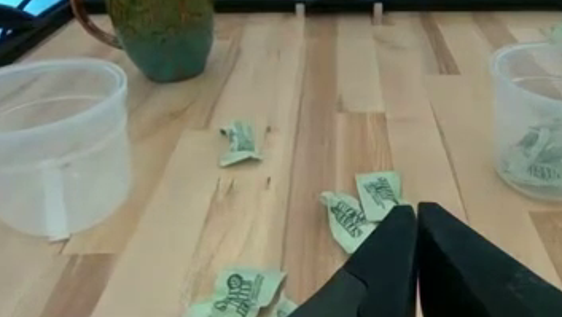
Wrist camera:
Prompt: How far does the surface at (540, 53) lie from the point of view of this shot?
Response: Somewhere near 364mm.

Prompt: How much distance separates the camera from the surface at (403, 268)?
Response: About 73mm from the camera.

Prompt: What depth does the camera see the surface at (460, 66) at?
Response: Its depth is about 555mm.

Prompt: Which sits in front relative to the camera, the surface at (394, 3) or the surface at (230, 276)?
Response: The surface at (230, 276) is nearer the lens.

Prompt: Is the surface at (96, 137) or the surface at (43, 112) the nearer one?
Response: I'd say the surface at (96, 137).

